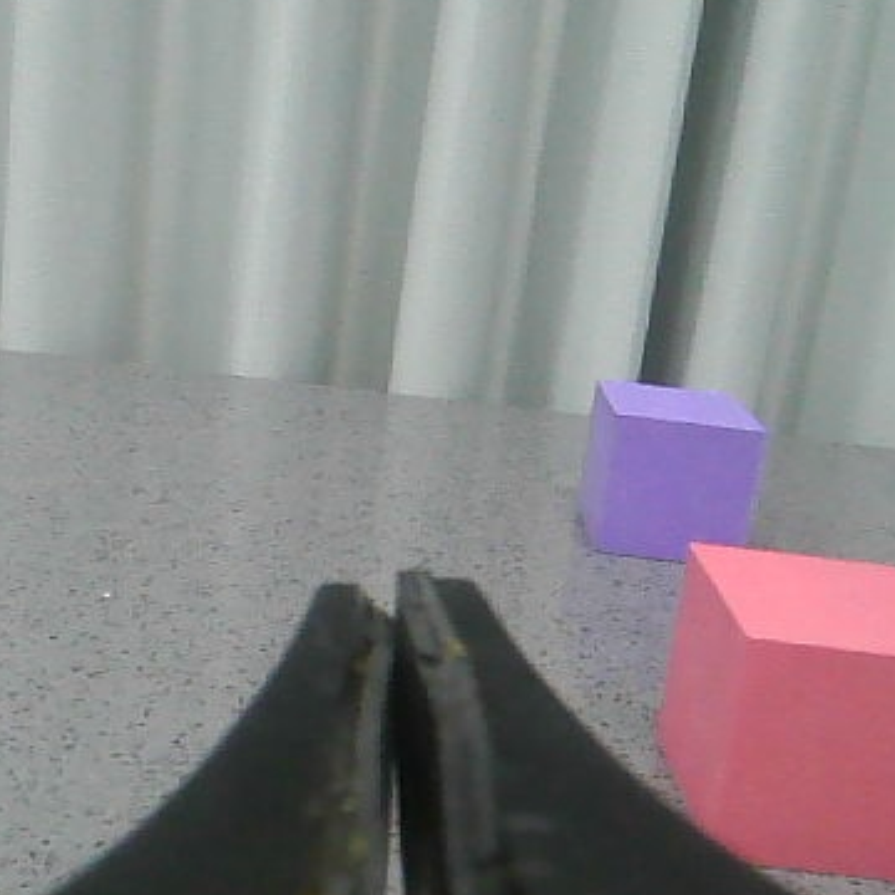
If the camera moved only as far as the red-pink cube at pixel <826, 694> is away, would it still fall short of the purple cube at pixel <672, 476>?
=> yes
Scanning upward from the bottom edge of the image, which of the red-pink cube at pixel <826, 694> or the purple cube at pixel <672, 476> do you hit last?
=> the purple cube
If you covered the left half of this photo with your hand, would most of the purple cube at pixel <672, 476> still be visible?
=> yes
Would turning the camera left reduce the error in centring the red-pink cube at pixel <826, 694>?
=> no
